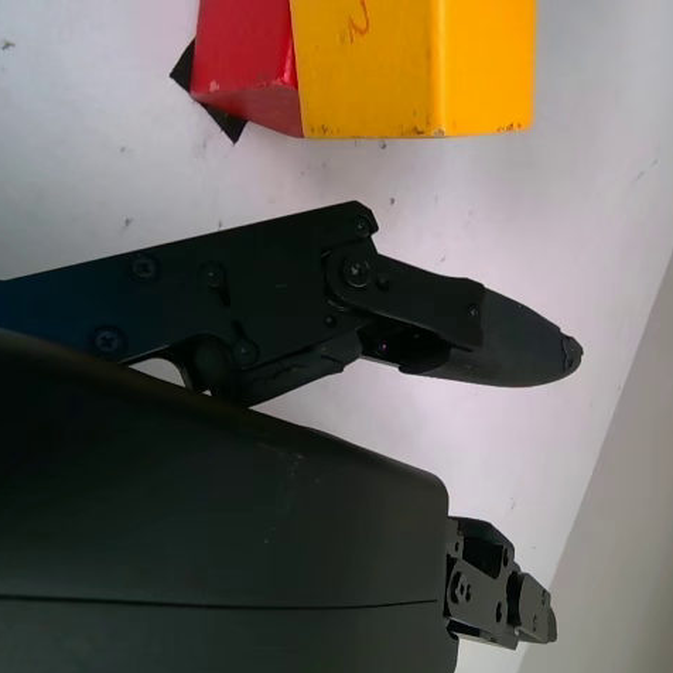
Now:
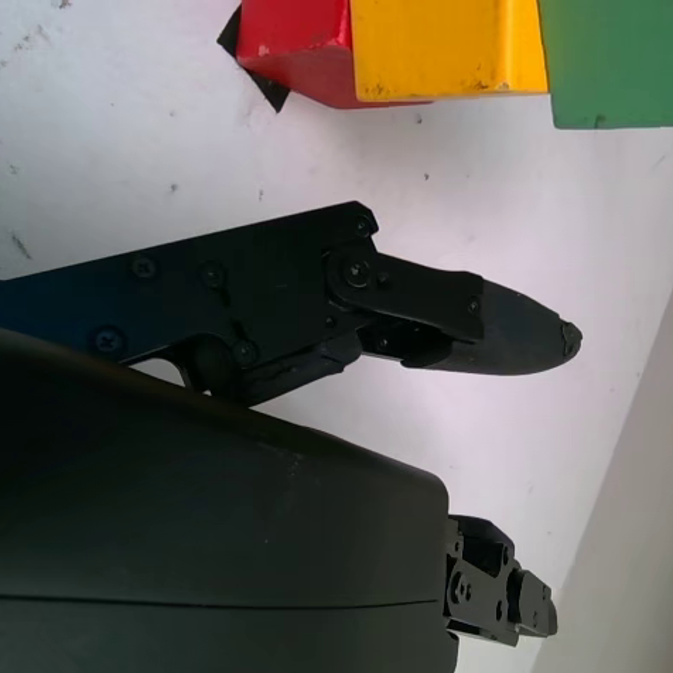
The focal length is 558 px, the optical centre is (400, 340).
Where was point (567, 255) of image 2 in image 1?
[542, 273]
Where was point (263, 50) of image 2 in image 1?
[214, 86]
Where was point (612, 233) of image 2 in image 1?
[590, 250]
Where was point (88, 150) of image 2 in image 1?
[35, 188]
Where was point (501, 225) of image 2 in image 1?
[472, 246]
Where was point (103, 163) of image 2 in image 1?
[51, 200]
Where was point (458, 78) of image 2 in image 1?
[396, 122]
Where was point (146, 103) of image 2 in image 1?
[96, 140]
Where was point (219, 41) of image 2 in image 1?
[172, 76]
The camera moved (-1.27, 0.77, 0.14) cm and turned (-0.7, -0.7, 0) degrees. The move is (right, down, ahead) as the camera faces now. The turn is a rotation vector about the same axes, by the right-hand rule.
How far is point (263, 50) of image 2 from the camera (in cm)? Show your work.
Match in image 1: (214, 86)
Lens distortion: small
With the camera's turn undone = (214, 86) rotated by (0.7, 0.7, 0) degrees = (221, 79)
Shift in x = 221 − 263 = -42 px
Pixels from centre = 221 − 400 = -179 px
Depth = (focal length × move right − pixels from centre × move ahead) / shift = (558 × (-1.27) − (-179) × 0.14) / (-42) = (-708.66 − (-25.06)) / (-42) = -683.6 / (-42) = 16.3 cm
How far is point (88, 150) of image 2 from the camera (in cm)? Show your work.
Match in image 1: (35, 188)
Lens distortion: small
With the camera's turn undone = (35, 188) rotated by (0.7, 0.7, 0) degrees = (43, 182)
Shift in x = 43 − 88 = -45 px
Pixels from centre = 43 − 400 = -357 px
Depth = (focal length × move right − pixels from centre × move ahead) / shift = (558 × (-1.27) − (-357) × 0.14) / (-45) = (-708.66 − (-49.98)) / (-45) = -658.68 / (-45) = 14.6 cm
